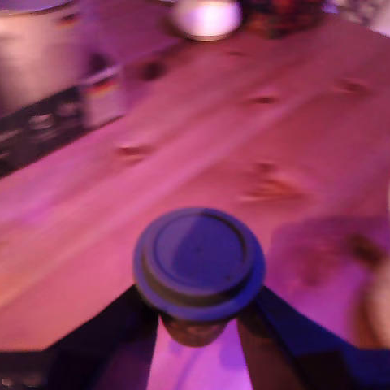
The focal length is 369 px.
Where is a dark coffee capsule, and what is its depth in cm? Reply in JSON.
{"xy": [199, 259], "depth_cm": 9.2}
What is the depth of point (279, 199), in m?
0.309
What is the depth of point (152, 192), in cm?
31.0
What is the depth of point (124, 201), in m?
0.302
